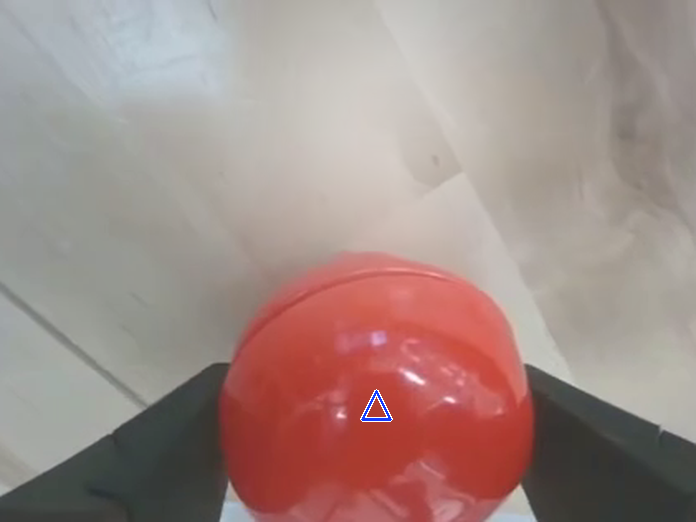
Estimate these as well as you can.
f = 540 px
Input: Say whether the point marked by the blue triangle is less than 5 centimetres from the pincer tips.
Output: yes
